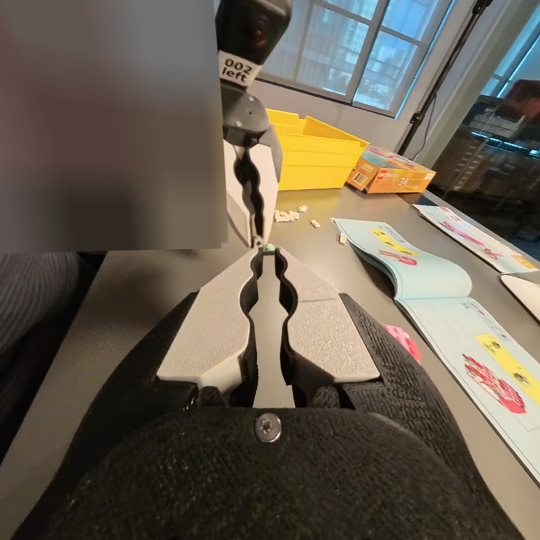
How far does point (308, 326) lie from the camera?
80mm

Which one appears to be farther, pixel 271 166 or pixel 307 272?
pixel 271 166

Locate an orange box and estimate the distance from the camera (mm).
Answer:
(391, 172), 525 mm

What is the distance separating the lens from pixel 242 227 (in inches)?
7.44

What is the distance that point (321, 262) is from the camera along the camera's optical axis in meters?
0.294

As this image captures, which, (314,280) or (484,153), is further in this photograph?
(484,153)

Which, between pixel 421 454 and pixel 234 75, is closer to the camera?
pixel 421 454

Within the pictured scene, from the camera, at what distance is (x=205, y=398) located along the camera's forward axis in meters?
0.059

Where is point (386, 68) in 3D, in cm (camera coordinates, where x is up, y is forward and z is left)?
(239.6, 269.8, -138.5)

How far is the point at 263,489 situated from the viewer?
42 millimetres

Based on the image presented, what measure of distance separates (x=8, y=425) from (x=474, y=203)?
4602mm

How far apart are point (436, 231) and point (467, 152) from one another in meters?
3.671

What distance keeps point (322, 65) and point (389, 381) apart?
3.449 metres

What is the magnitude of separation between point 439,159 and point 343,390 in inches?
167.32

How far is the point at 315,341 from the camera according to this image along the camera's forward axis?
75mm

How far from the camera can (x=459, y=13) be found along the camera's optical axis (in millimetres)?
2439

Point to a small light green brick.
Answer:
[268, 249]

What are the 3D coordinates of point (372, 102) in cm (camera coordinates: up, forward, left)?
(214.9, 290.2, -131.7)

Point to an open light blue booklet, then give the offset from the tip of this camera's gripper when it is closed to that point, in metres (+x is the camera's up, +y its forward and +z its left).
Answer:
(423,277), offset (-0.023, 0.127, -0.191)

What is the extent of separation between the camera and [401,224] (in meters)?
0.450
